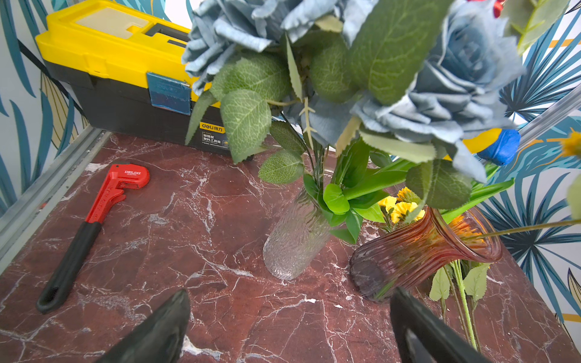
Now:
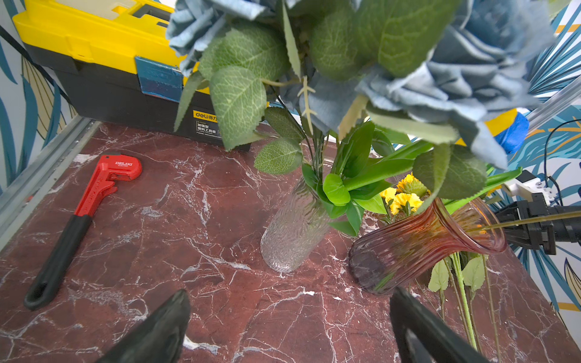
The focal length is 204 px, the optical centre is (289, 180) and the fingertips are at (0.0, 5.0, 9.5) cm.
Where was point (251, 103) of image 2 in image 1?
[258, 121]
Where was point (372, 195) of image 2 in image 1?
[370, 204]
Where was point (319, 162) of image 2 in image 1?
[319, 173]
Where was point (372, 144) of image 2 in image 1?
[370, 155]
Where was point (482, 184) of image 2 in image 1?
[468, 196]
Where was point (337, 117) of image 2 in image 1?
[336, 133]
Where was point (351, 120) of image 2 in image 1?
[347, 138]
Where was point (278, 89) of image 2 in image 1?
[281, 107]
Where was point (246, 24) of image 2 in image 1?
[254, 54]
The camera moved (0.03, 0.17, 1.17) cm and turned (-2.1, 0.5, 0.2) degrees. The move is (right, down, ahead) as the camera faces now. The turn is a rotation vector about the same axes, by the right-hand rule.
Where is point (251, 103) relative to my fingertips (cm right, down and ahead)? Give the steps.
Same point in image 1: (258, 121)
Lens distortion: small
Corrected for the turn = (258, 121) rotated by (2.1, -0.5, -0.2) degrees = (256, 113)
Disparity in y = 113 - 103 = 10 px
Pixels from centre = 113 - 180 = -67 px
Depth = (focal length * move down - pixels from centre * move ahead) / disparity = (204 * 0.17 - (-67) * 1.17) / 10 = (34.68 - (-78.39)) / 10 = 113.07 / 10 = 11.3 cm
Right of the camera: about -2.1 cm
Down from the camera: about -4.0 cm
Offset = (right, down, depth) - fingertips = (-2.1, -4.0, 11.3) - (0.0, 5.0, 9.5) = (-2.1, -9.0, 1.8) cm
Would the fingertips close on that exact spot? no
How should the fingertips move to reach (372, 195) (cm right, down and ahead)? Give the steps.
Same point in image 1: (370, 204)
Lens distortion: small
Corrected for the turn = (370, 204) rotated by (2.1, -0.5, -0.2) degrees = (368, 196)
Disparity in x = 368 - 372 = -4 px, too small to triangulate
Depth by eye: about 20.6 cm
Right of the camera = (x - centre x) * depth / focal length = (372 - 289) * 20.6 / 204 = 8.4 cm
Down from the camera = (y - centre y) * depth / focal length = (195 - 180) * 20.6 / 204 = 1.5 cm
Offset = (right, down, depth) - fingertips = (8.4, 1.5, 20.6) - (0.0, 5.0, 9.5) = (8.4, -3.5, 11.1) cm
Would the fingertips close on that exact spot? no
